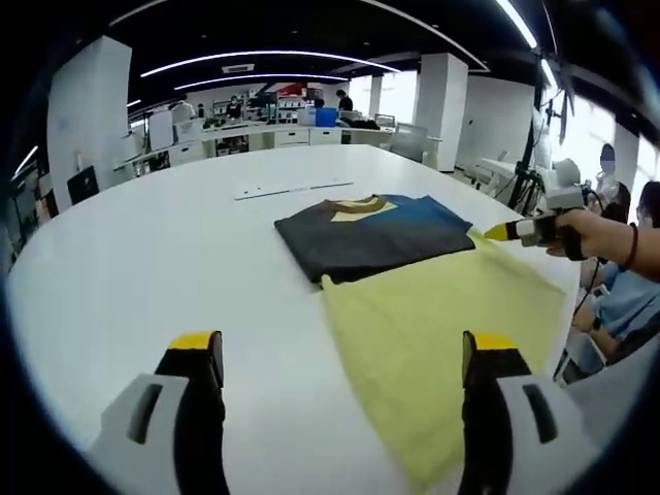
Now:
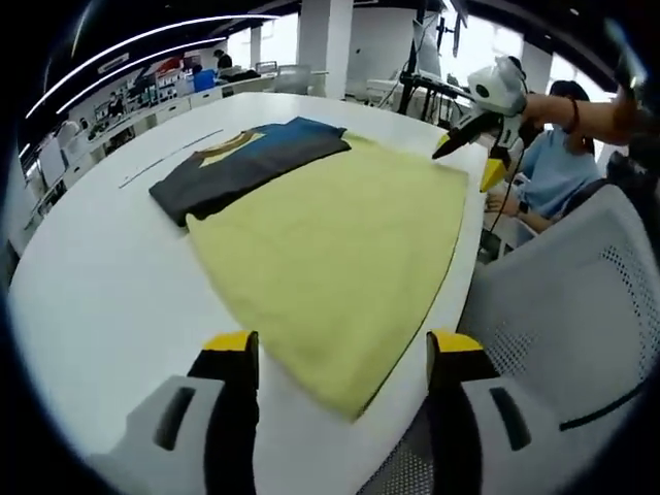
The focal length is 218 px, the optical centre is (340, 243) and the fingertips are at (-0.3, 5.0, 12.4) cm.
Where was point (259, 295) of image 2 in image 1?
[386, 382]
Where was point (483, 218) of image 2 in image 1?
[566, 339]
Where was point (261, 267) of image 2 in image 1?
[392, 356]
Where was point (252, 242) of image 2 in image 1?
[386, 329]
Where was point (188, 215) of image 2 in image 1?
[324, 275]
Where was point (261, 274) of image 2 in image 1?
[391, 363]
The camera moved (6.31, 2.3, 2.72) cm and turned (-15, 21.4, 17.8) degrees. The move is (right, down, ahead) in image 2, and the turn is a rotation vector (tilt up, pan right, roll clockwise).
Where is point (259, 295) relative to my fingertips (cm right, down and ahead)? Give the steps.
Match in image 1: (386, 382)
Lens distortion: too large to triangulate
Depth ≈ 15.2 cm
Right of the camera ≈ -6.0 cm
Down from the camera ≈ 3.9 cm
Offset = (right, down, depth) - fingertips = (-6.0, 3.9, 15.2) - (-0.3, 5.0, 12.4) = (-5.7, -1.1, 2.8) cm
If I closed now, would that point be between the fingertips? no
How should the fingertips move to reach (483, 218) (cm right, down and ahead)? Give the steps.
Match in image 1: (566, 339)
Lens distortion: too large to triangulate
Depth ≈ 24.4 cm
Right of the camera ≈ 19.0 cm
Down from the camera ≈ -3.3 cm
Offset = (right, down, depth) - fingertips = (19.0, -3.3, 24.4) - (-0.3, 5.0, 12.4) = (19.3, -8.3, 12.0) cm
If I closed now, would that point be between the fingertips? no
